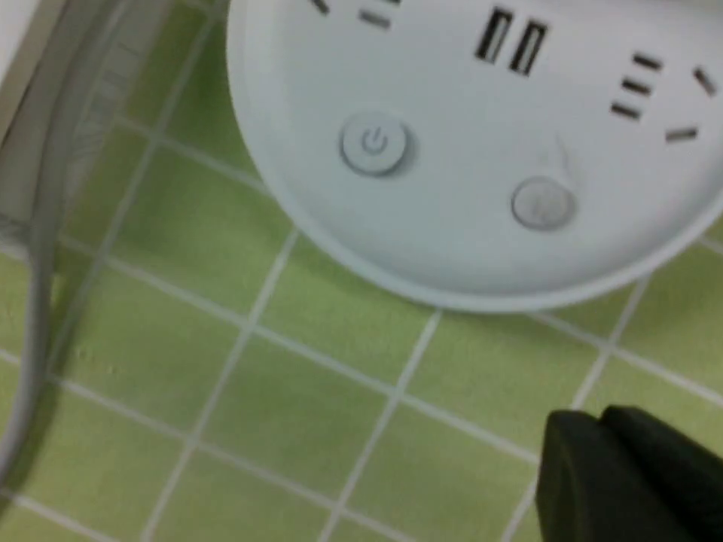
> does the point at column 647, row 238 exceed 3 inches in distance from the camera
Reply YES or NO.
YES
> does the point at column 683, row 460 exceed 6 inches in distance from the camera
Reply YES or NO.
NO
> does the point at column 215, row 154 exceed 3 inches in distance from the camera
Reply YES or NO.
YES
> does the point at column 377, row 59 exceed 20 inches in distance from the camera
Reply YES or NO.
NO
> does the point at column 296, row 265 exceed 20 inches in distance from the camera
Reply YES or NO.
NO
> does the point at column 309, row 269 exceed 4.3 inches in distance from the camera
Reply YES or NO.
YES
